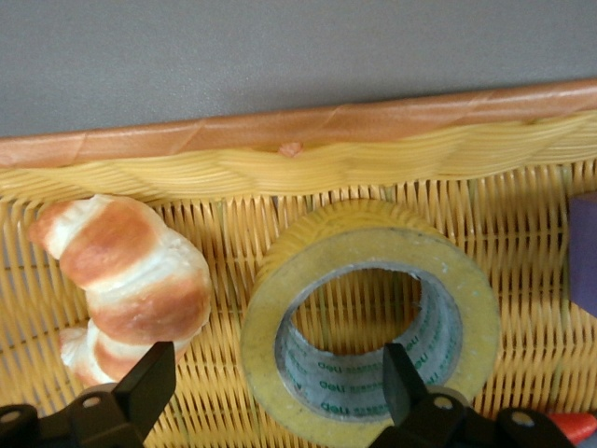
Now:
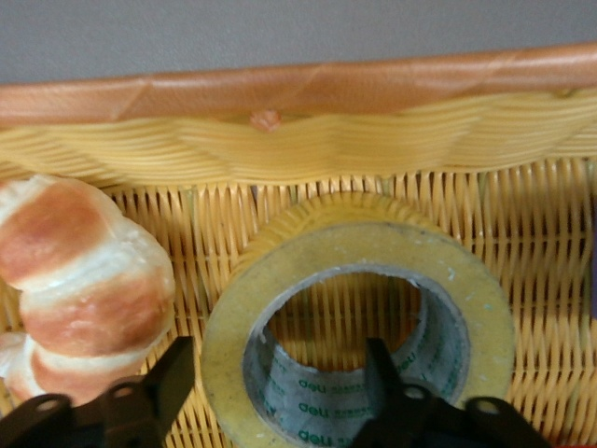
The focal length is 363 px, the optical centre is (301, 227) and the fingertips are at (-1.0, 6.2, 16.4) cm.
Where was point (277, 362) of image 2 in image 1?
[298, 347]
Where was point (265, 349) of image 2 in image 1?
[289, 336]
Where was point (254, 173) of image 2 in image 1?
[276, 186]
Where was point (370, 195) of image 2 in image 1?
[375, 201]
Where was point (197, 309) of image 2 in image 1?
[227, 304]
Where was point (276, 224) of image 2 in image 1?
[296, 229]
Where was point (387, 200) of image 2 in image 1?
[390, 205]
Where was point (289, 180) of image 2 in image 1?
[305, 191]
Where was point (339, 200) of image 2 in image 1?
[348, 206]
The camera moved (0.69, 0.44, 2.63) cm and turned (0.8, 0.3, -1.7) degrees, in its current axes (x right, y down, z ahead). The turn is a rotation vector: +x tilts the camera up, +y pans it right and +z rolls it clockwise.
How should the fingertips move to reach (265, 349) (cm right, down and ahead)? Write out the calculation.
Same point in image 1: (289, 336)
Lens distortion: small
Corrected for the turn = (289, 336) rotated by (-0.8, -0.3, 1.7) degrees = (284, 341)
Parallax in x = 284 − 265 = 19 px
Pixels from centre = 284 − 301 = -17 px
Depth = (focal length × move right − pixels from centre × move ahead) ÷ parallax = (363 × 0.69 − (-17) × 2.63) ÷ 19 = (250.47 − (-44.71)) ÷ 19 = 295.18 ÷ 19 = 15.5 cm
Right of the camera = (x − centre x) × depth ÷ focal length = (265 − 301) × 15.5 ÷ 363 = -1.5 cm
Down from the camera = (y − centre y) × depth ÷ focal length = (349 − 227) × 15.5 ÷ 363 = 5.2 cm
Offset = (right, down, depth) − fingertips = (-1.5, 5.2, 15.5) − (-1.0, 6.2, 16.4) = (-0.5, -1.0, -0.9) cm
Between the fingers? maybe
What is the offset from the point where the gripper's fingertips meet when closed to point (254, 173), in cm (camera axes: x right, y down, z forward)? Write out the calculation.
Same point in image 1: (276, 186)
Lens distortion: small
Corrected for the turn = (276, 186) rotated by (-0.8, -0.3, 1.7) degrees = (275, 190)
Parallax in x = 275 − 254 = 21 px
Pixels from centre = 275 − 301 = -26 px
Depth = (focal length × move right − pixels from centre × move ahead) ÷ parallax = (363 × 0.69 − (-26) × 2.63) ÷ 21 = (250.47 − (-68.38)) ÷ 21 = 318.85 ÷ 21 = 15.2 cm
Right of the camera = (x − centre x) × depth ÷ focal length = (254 − 301) × 15.2 ÷ 363 = -2.0 cm
Down from the camera = (y − centre y) × depth ÷ focal length = (173 − 227) × 15.2 ÷ 363 = -2.3 cm
Offset = (right, down, depth) − fingertips = (-2.0, -2.3, 15.2) − (-1.0, 6.2, 16.4) = (-1.0, -8.5, -1.2) cm
Between the fingers? no
